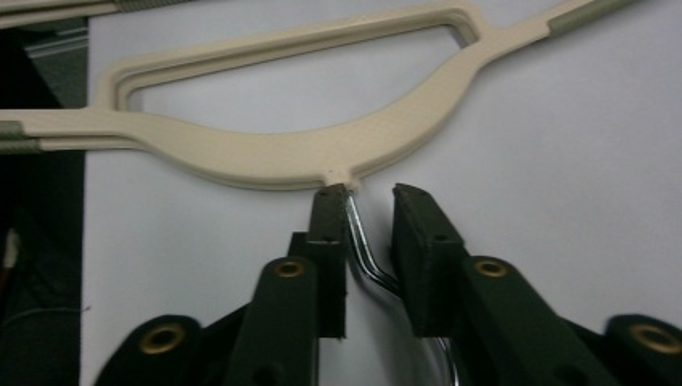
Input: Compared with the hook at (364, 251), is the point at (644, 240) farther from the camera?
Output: yep
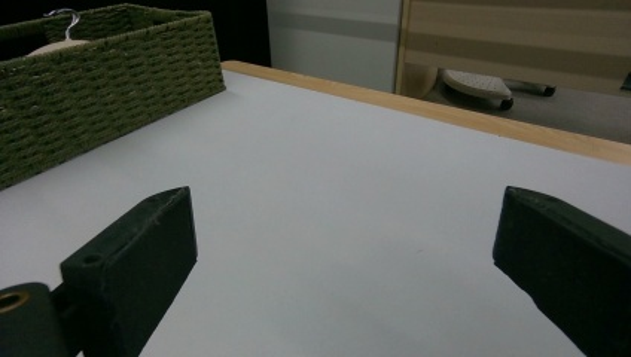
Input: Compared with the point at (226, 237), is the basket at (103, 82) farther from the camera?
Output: yep
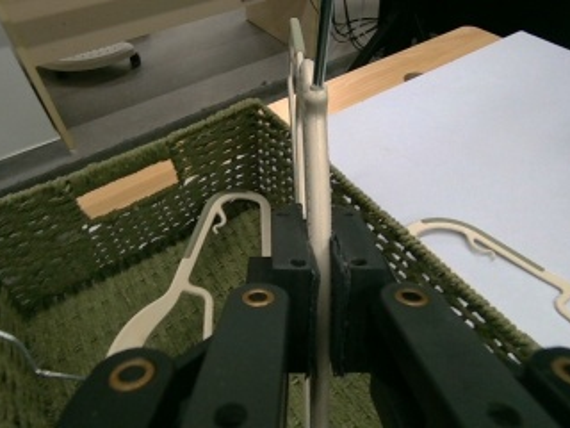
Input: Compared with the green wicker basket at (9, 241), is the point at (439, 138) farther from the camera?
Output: yep
